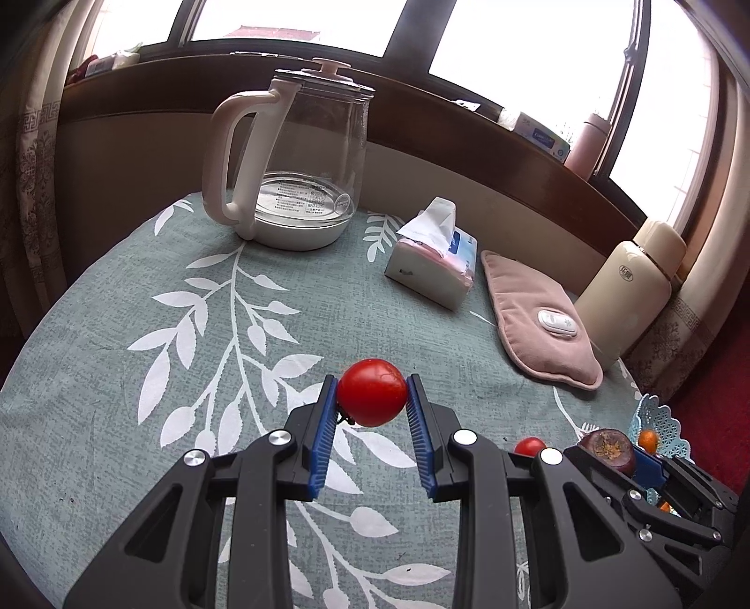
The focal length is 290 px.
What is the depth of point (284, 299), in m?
0.235
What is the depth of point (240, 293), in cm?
22.1
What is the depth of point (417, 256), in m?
0.292
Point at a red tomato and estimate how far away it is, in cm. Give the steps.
Pixel: (371, 392)
Opposite edges: (348, 415), (396, 367)
Apparent size = √((396 − 348)² + (415 − 367)²) = 68 px
True size ≈ 2.7 cm
Depth = focal length × true size ÷ apparent size = 290 × 2.7 ÷ 68 = 11.5 cm
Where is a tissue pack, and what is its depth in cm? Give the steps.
Pixel: (441, 273)
Opposite edges: (400, 229), (474, 268)
Apparent size = √((474 − 400)² + (268 − 229)²) = 84 px
True size ≈ 9.1 cm
Depth = focal length × true size ÷ apparent size = 290 × 9.1 ÷ 84 = 31.4 cm
